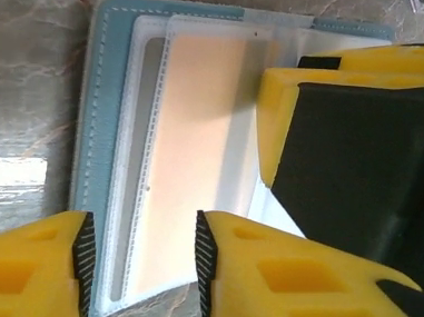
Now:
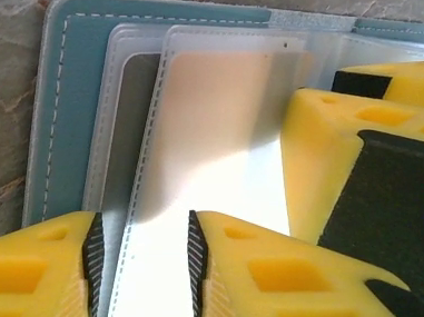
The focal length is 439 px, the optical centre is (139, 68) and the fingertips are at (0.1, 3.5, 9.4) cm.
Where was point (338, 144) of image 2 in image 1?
[284, 93]
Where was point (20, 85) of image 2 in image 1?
[66, 56]
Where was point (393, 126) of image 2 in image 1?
[326, 79]
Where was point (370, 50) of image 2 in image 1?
[328, 43]
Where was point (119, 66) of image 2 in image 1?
[141, 45]
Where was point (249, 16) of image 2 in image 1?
[228, 12]
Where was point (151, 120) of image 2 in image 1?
[160, 83]
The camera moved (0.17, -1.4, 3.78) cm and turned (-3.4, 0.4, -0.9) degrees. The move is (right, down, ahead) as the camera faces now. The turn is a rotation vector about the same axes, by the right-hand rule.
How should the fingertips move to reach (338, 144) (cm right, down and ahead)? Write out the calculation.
Same point in image 1: (284, 93)
Lens distortion: small
Corrected for the turn = (284, 93) rotated by (3.4, -0.4, 0.9) degrees = (280, 69)
Disparity in y = 69 − 144 = -75 px
Pixels from centre = 69 − 68 = 1 px
Depth = (focal length × move down − pixels from centre × move ahead) / disparity = (439 × (-1.4) − 1 × 3.78) / (-75) = (-614.6 − 3.78) / (-75) = -618.38 / (-75) = 8.2 cm
Right of the camera = (x − centre x) × depth / focal length = (338 − 139) × 8.2 / 439 = 3.7 cm
Down from the camera = (y − centre y) × depth / focal length = (144 − 68) × 8.2 / 439 = 1.4 cm
Offset = (right, down, depth) − fingertips = (3.7, 1.4, 8.2) − (0.1, 3.5, 9.4) = (3.6, -2.1, -1.2) cm
Between the fingers? no
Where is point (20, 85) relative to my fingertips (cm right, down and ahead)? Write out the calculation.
Same point in image 1: (66, 56)
Lens distortion: small
Corrected for the turn = (66, 56) rotated by (3.4, -0.4, 0.9) degrees = (63, 29)
Disparity in y = 29 − 85 = -56 px
Pixels from centre = 29 − 68 = -39 px
Depth = (focal length × move down − pixels from centre × move ahead) / disparity = (439 × (-1.4) − (-39) × 3.78) / (-56) = (-614.6 − (-147.42)) / (-56) = -467.18 / (-56) = 8.3 cm
Right of the camera = (x − centre x) × depth / focal length = (20 − 139) × 8.3 / 439 = -2.2 cm
Down from the camera = (y − centre y) × depth / focal length = (85 − 68) × 8.3 / 439 = 0.3 cm
Offset = (right, down, depth) − fingertips = (-2.2, 0.3, 8.3) − (0.1, 3.5, 9.4) = (-2.3, -3.2, -1.1) cm
Between the fingers? no
